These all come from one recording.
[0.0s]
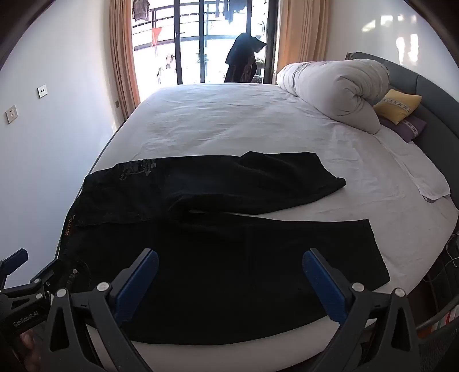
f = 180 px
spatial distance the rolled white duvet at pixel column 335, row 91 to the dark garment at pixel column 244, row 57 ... 147.4 centimetres
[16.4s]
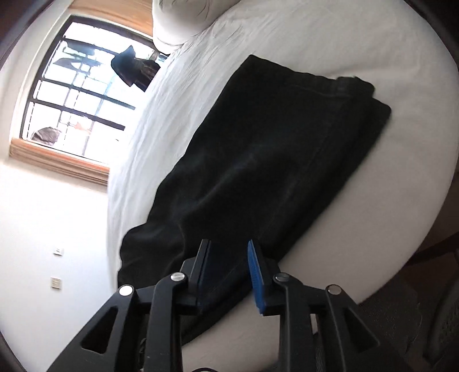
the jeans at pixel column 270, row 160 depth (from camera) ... 16.7 centimetres
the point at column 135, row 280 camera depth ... 28.8 centimetres
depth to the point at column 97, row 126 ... 206.9 centimetres
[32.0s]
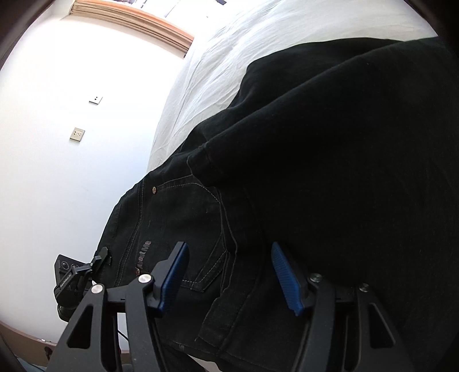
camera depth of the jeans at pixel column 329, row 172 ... 8.1 centimetres
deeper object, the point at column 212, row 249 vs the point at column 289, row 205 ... the point at column 212, row 249
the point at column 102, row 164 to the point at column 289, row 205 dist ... 118.2 centimetres
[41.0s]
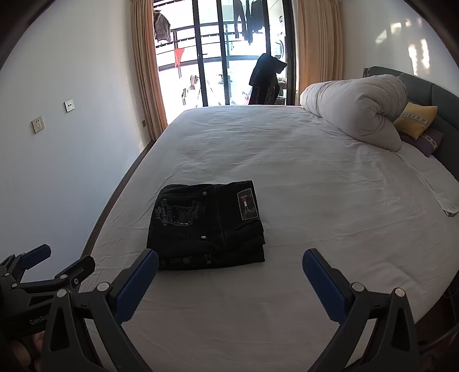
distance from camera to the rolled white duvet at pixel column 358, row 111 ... 64.5 centimetres
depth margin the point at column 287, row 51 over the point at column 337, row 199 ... 134.0 centimetres
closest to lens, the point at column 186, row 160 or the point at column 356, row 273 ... the point at column 356, row 273
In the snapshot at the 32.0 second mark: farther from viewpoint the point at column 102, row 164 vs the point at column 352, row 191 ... the point at column 102, row 164
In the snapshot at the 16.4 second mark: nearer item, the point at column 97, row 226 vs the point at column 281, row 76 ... the point at column 281, row 76
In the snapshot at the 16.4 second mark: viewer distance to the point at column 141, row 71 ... 148.3 centimetres
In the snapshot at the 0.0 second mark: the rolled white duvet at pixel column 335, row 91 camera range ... 74.8 centimetres
